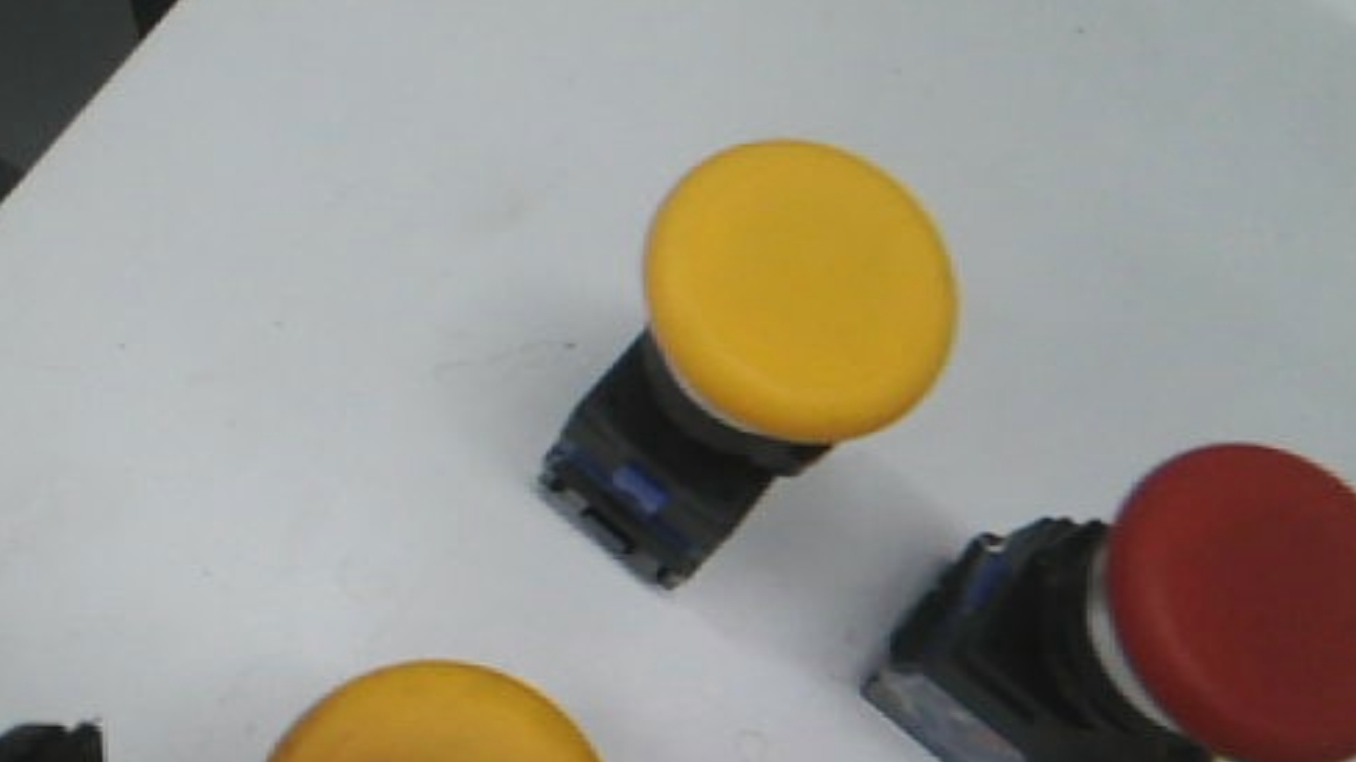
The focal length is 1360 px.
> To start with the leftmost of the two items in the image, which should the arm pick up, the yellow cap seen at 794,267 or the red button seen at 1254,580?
The yellow cap
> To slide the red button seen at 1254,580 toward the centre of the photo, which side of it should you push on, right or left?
Right
